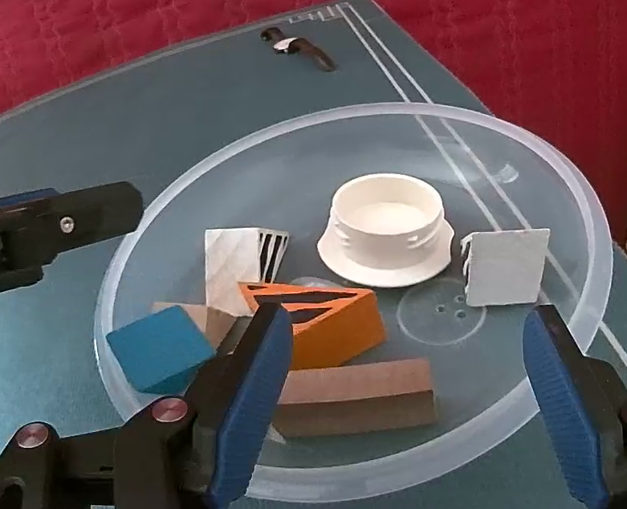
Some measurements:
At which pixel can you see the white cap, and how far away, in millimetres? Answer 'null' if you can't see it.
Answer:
(388, 232), 212mm
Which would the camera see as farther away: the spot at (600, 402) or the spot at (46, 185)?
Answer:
spot at (46, 185)
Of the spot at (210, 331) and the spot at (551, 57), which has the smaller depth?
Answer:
spot at (210, 331)
